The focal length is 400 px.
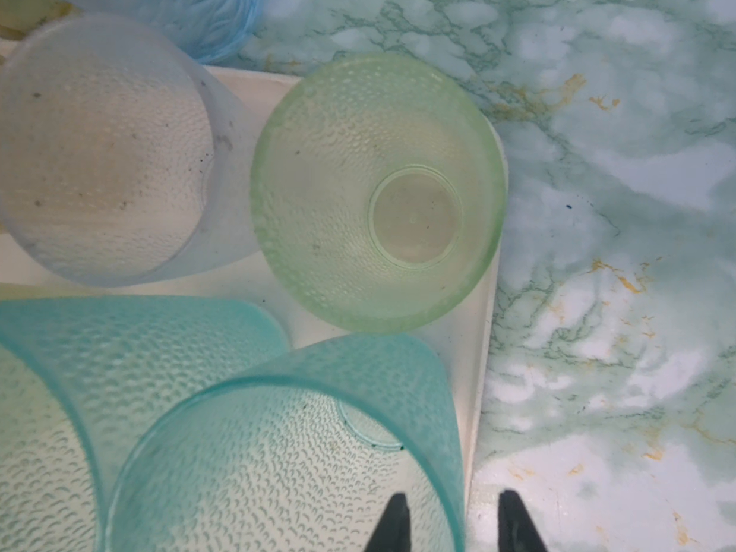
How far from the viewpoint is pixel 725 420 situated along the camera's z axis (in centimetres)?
16.1

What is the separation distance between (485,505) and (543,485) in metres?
0.031

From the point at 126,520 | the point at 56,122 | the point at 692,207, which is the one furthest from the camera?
the point at 692,207

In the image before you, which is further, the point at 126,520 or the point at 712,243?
the point at 712,243

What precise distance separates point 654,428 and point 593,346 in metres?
0.048

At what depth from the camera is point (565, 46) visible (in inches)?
6.81

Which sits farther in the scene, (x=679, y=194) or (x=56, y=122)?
(x=679, y=194)

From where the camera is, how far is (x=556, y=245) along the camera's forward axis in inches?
7.01

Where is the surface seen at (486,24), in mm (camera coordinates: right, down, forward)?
(56, -110, 182)

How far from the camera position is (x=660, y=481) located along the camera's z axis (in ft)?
0.557

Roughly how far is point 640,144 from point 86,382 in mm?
213

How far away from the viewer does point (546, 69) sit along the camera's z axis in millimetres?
176

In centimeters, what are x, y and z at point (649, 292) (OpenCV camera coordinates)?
(13.4, 0.7, 16.8)

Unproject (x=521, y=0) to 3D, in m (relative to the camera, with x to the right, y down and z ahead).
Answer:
(0.072, -0.120, 0.177)

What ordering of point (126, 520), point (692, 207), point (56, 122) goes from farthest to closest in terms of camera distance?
point (692, 207) → point (56, 122) → point (126, 520)

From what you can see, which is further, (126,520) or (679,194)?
(679,194)

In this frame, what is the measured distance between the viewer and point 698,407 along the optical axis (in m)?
0.164

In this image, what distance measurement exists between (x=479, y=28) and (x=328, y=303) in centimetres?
14.7

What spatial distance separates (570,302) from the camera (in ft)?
0.582

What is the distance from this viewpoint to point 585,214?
6.84 inches

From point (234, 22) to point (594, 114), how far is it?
0.550 ft

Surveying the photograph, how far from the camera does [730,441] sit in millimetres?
160

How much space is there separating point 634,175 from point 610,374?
0.295 feet
